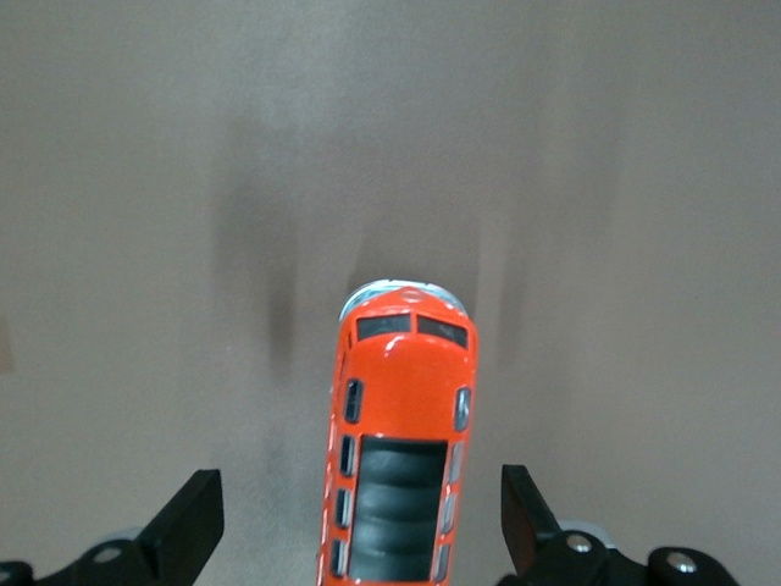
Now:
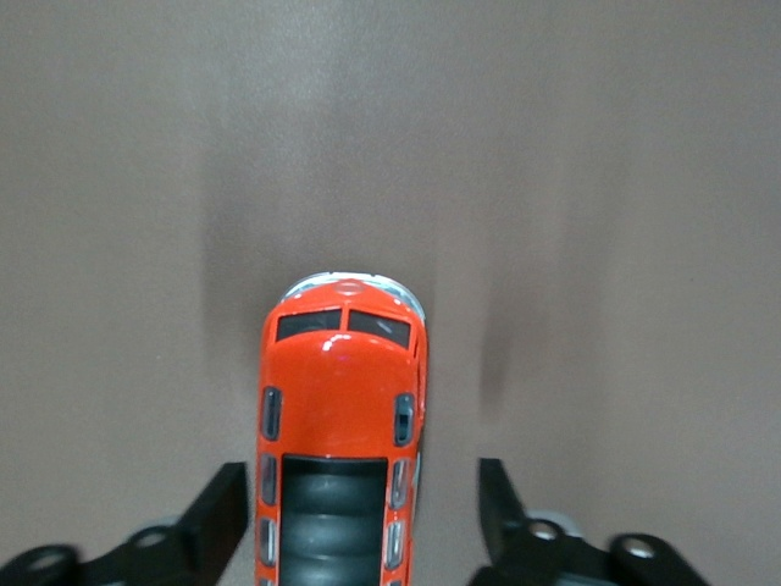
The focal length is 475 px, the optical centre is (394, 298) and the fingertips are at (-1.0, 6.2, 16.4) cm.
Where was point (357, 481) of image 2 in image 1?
[421, 458]
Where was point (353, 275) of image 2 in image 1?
[409, 282]
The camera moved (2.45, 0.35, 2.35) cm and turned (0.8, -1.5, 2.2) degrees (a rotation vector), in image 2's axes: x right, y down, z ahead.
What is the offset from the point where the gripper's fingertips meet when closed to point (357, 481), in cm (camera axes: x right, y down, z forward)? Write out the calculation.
Same point in image 1: (421, 458)
Lens distortion: small
Corrected for the turn = (421, 458) rotated by (-0.8, 1.5, -2.2) degrees = (440, 464)
Shift in x = 440 − 357 = 83 px
Pixels from centre = 440 − 394 = 46 px
Depth = (focal length × move right − pixels from centre × move ahead) ÷ shift = (475 × 2.45 − 46 × 2.35) ÷ 83 = (1163.75 − 108.1) ÷ 83 = 1055.65 ÷ 83 = 12.7 cm
Right of the camera = (x − centre x) × depth ÷ focal length = (357 − 394) × 12.7 ÷ 475 = -1.0 cm
Down from the camera = (y − centre y) × depth ÷ focal length = (481 − 298) × 12.7 ÷ 475 = 4.9 cm
Offset = (right, down, depth) − fingertips = (-1.0, 4.9, 12.7) − (-1.0, 6.2, 16.4) = (0.0, -1.3, -3.7) cm
If I closed now, would that point be between the fingertips? maybe
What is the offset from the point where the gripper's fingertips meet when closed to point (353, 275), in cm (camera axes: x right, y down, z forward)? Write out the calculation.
Same point in image 1: (409, 282)
Lens distortion: small
Corrected for the turn = (409, 282) rotated by (-0.8, 1.5, -2.2) degrees = (421, 288)
Shift in x = 421 − 353 = 68 px
Pixels from centre = 421 − 394 = 27 px
Depth = (focal length × move right − pixels from centre × move ahead) ÷ shift = (475 × 2.45 − 27 × 2.35) ÷ 68 = (1163.75 − 63.45) ÷ 68 = 1100.3 ÷ 68 = 16.2 cm
Right of the camera = (x − centre x) × depth ÷ focal length = (353 − 394) × 16.2 ÷ 475 = -1.4 cm
Down from the camera = (y − centre y) × depth ÷ focal length = (275 − 298) × 16.2 ÷ 475 = -0.8 cm
Offset = (right, down, depth) − fingertips = (-1.4, -0.8, 16.2) − (-1.0, 6.2, 16.4) = (-0.4, -7.0, -0.2) cm
If I closed now, would that point be between the fingertips? no
